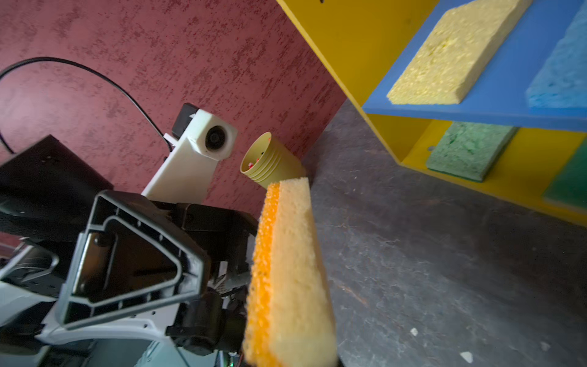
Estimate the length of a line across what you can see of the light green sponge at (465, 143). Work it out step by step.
Actual span ≈ 7.3 cm
Edges: (446, 130), (493, 162)
Apparent span = √((493 − 446)² + (162 − 130)²) = 57 px
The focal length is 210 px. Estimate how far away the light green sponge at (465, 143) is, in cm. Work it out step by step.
Distance = focal length × actual span ÷ apparent span = 210 × 7.3 ÷ 57 = 26.9 cm
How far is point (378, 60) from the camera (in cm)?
28.7
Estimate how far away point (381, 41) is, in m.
0.28
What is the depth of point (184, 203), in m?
0.17
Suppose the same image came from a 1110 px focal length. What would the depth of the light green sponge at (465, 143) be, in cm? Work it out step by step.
Distance = focal length × actual span ÷ apparent span = 1110 × 7.3 ÷ 57 = 142.2 cm
